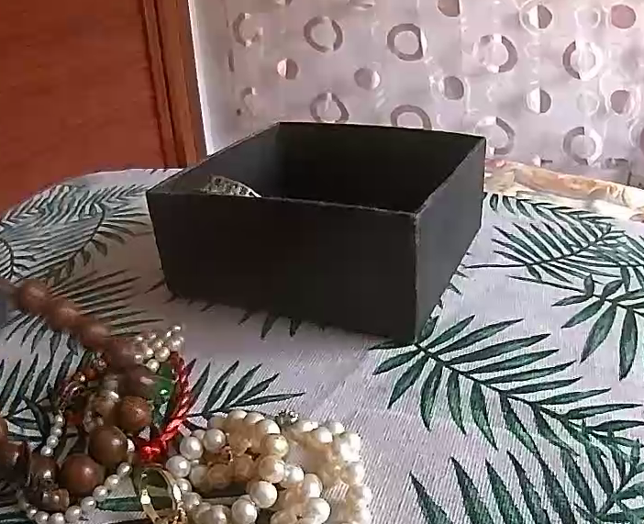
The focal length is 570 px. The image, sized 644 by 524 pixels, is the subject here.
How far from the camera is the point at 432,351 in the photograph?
0.222 metres

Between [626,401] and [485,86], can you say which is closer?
[626,401]

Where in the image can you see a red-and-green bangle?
[170, 404]

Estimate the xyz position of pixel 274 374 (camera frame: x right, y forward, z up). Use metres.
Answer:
(-0.018, 0.213, -0.043)

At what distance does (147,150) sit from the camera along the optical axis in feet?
4.497

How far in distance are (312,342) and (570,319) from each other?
0.117 meters

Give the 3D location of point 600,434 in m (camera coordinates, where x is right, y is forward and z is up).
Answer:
(0.099, 0.175, -0.055)

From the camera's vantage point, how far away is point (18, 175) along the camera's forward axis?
100.1 centimetres

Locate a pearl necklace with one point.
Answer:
[284,484]

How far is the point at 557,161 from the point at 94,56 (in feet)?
5.241

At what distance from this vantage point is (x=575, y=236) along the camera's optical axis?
0.321m

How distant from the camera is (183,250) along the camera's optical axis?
0.257m

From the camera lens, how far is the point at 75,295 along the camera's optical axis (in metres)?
0.290

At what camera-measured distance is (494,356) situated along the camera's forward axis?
0.217 metres

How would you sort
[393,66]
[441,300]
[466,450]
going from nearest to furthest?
1. [466,450]
2. [441,300]
3. [393,66]

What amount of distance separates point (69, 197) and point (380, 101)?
184.2cm

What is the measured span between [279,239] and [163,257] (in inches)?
2.73

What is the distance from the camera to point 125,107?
1.271 meters

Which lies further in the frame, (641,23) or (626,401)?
(641,23)
